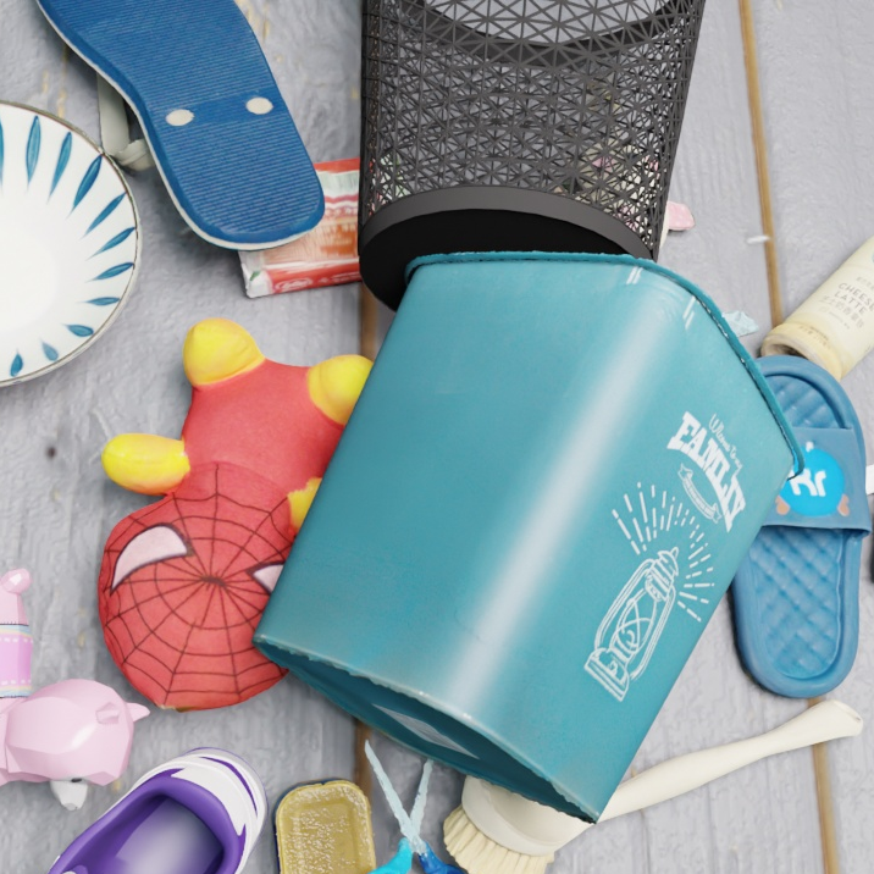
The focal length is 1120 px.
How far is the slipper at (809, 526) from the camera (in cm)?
69.1
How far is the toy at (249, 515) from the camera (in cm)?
62.2
